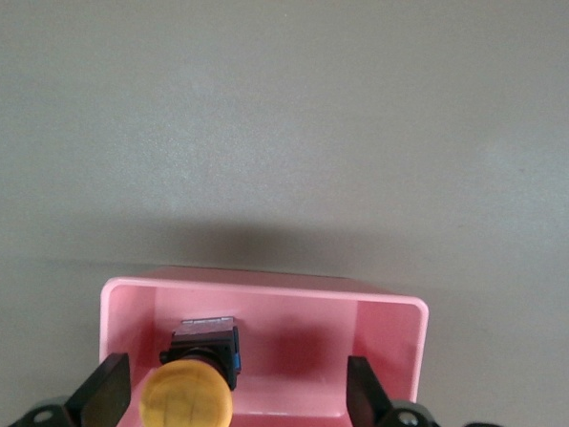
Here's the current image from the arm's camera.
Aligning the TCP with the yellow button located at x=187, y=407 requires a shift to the left.
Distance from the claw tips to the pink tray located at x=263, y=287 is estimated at 3.6 centimeters.
